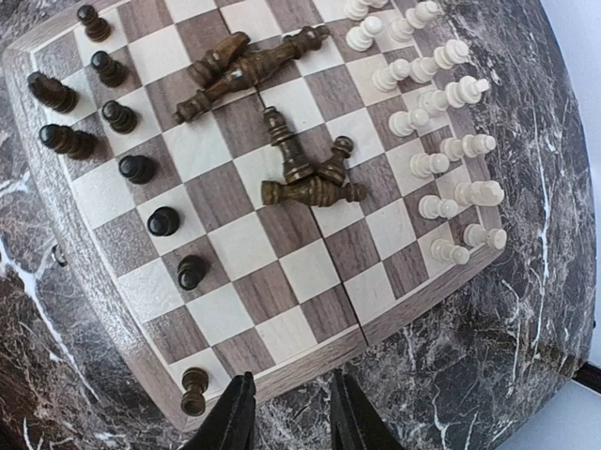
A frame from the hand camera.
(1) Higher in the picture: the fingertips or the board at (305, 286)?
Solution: The board at (305, 286)
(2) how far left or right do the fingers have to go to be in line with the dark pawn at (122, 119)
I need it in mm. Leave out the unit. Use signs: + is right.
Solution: -85
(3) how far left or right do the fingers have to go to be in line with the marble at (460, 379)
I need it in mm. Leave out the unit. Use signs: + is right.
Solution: +164
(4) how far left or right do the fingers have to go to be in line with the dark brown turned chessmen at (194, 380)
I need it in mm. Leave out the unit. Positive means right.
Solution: -58
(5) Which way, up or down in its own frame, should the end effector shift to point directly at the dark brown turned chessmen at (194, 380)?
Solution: down
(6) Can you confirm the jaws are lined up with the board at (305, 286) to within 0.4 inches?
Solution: No
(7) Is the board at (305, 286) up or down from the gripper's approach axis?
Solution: down
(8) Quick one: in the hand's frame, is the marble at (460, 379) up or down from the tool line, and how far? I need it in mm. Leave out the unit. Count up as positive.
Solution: -161
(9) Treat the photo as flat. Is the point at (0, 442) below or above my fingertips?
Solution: Below
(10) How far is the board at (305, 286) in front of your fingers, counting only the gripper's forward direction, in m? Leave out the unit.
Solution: 0.092
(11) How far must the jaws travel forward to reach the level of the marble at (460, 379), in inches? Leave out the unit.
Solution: 4.3
